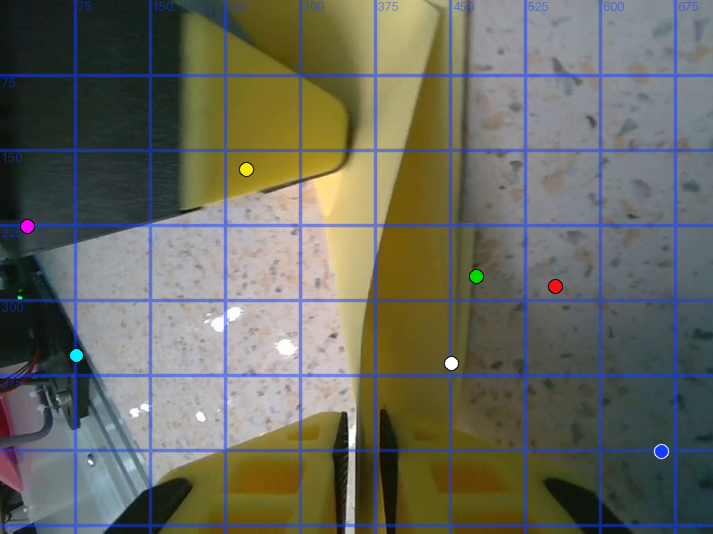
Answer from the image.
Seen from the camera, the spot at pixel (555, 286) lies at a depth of 79 mm.
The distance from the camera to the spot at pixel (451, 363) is 95 mm.
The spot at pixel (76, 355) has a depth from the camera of 315 mm.
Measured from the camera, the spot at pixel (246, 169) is 87 mm away.
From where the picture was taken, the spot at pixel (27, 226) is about 85 mm away.
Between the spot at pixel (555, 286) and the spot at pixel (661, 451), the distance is 32 mm.
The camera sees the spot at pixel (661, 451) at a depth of 71 mm.
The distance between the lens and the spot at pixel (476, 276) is 90 mm.
